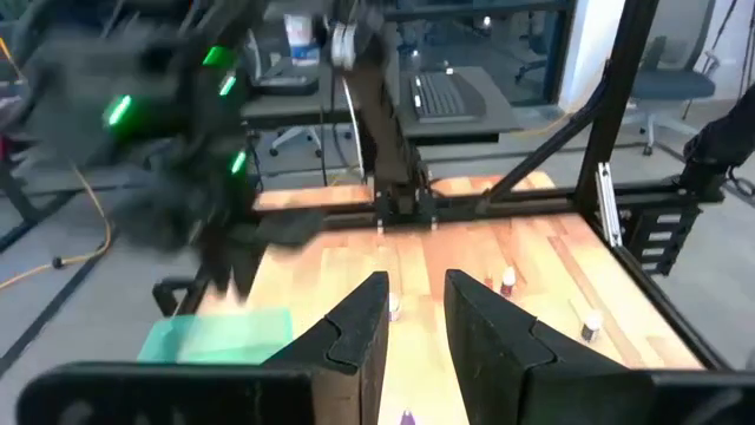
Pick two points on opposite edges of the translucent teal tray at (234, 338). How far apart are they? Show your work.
True size ≈ 18.8 cm
Edges: (143, 346), (291, 334)
Size in pixels = sqrt((291 - 143)^2 + (346 - 334)^2) = 148 px
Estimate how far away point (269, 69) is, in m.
1.261
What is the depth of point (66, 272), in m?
2.029
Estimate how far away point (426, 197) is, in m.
0.775
